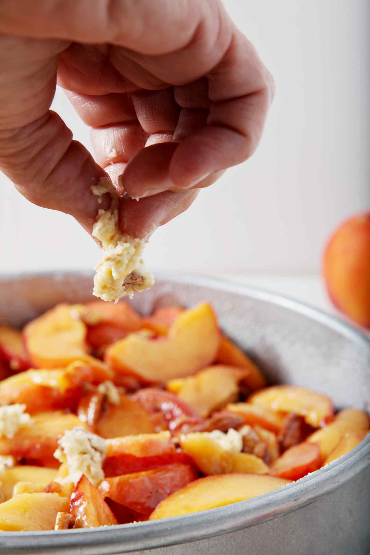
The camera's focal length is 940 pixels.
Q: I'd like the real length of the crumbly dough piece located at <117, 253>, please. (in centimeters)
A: Looks like 4.6 cm.
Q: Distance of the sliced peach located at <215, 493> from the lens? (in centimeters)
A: Estimated at 38.8 cm.
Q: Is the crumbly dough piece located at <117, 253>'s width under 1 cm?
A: Nope.
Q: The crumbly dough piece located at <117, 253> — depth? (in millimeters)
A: It's roughly 346 mm from the lens.
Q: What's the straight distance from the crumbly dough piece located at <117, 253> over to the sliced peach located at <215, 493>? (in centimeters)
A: About 11.3 cm.
